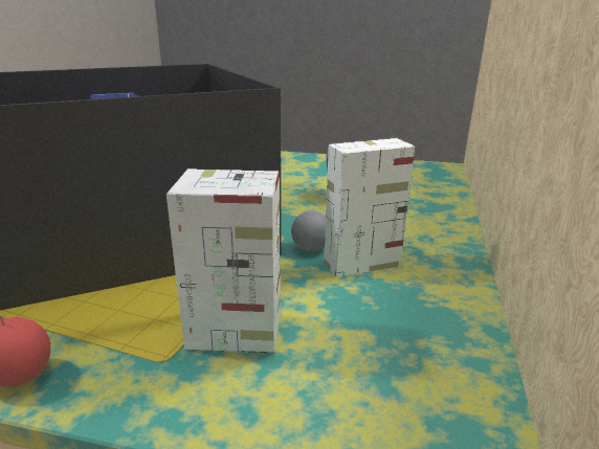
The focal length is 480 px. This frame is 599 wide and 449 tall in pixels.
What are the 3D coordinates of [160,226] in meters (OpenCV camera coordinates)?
(-0.166, 0.003, 0.575)

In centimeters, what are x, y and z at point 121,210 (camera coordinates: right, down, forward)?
(-20.2, -1.5, 54.8)

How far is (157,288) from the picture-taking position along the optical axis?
0.58 metres

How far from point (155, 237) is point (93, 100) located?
0.17 metres

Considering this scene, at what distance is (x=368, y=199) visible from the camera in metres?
0.58

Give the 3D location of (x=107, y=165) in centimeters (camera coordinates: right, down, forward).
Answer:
(-20.8, -6.3, 52.4)

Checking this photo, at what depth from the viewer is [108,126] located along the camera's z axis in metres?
0.51

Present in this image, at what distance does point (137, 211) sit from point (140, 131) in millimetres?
92

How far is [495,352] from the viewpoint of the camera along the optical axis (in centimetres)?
47.8

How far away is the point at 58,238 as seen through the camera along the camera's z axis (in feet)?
1.73

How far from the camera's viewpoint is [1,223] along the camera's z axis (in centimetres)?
49.8

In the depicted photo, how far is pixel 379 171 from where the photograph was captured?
1.876 feet

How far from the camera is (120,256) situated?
56.7cm

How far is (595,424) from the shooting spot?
0.933ft
